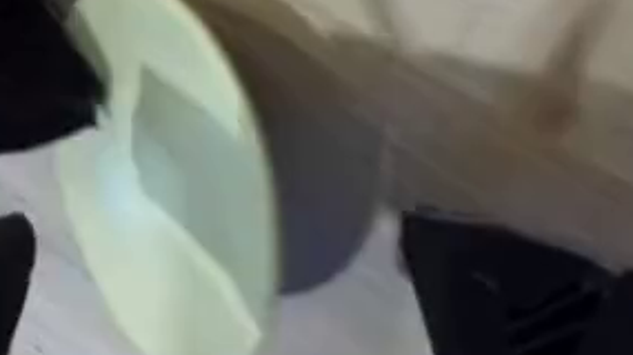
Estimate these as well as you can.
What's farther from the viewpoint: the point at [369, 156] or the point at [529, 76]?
the point at [369, 156]
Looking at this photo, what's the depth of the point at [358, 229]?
23.0 cm
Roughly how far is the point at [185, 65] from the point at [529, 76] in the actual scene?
8.0 cm
